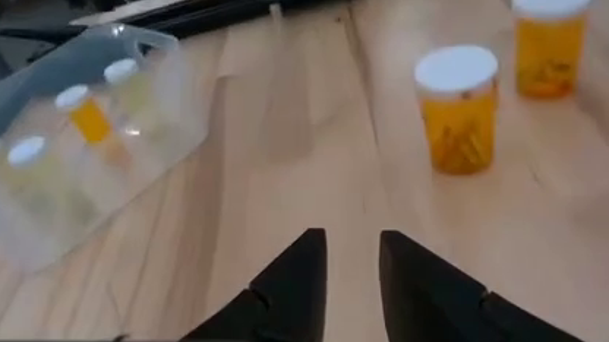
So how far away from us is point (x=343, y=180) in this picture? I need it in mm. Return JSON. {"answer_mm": 319}
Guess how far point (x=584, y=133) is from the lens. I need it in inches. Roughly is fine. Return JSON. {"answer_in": 11}
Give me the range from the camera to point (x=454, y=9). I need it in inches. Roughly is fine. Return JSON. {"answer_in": 18}
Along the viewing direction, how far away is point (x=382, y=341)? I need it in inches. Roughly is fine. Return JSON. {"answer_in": 9}
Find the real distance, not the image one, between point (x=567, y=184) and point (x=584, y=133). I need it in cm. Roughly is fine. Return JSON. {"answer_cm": 5}
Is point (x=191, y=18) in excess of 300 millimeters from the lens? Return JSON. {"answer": true}
